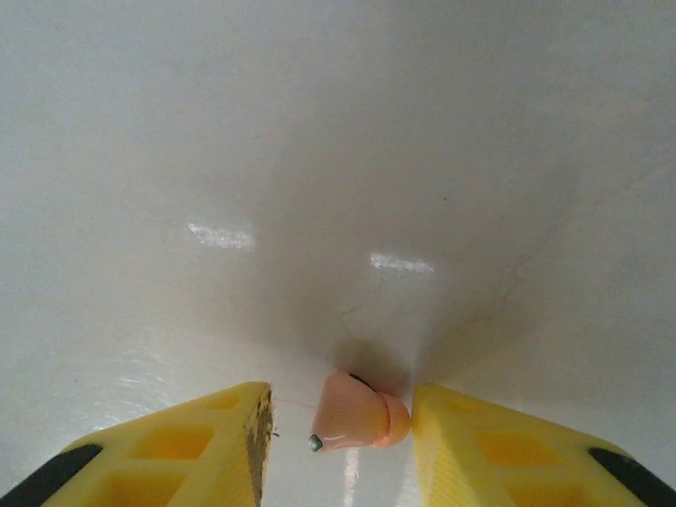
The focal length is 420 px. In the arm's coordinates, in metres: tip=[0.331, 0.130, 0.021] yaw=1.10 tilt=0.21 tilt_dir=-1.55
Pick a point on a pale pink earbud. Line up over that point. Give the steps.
Pale pink earbud: pixel (354, 414)
Where the gripper would land: (341, 401)
Error right in the picture: about 0.004 m
Error up in the picture: about 0.001 m
Picture right, in the arm's axes = (cos(yaw), sin(yaw)) = (cos(1.10), sin(1.10)) = (0.454, 0.891)
Picture up, in the arm's axes = (-sin(yaw), cos(yaw)) = (-0.891, 0.454)
Move = error right * picture right + error up * picture up = 0.004 * (0.454, 0.891) + 0.001 * (-0.891, 0.454) = (0.001, 0.004) m
Target = tip + move = (0.331, 0.130) + (0.001, 0.004) = (0.332, 0.134) m
Distance to move = sqrt(0.001^2 + 0.004^2) = 0.004 m
Lined up already (within 0.02 m)? 0.004 < 0.02, so yes
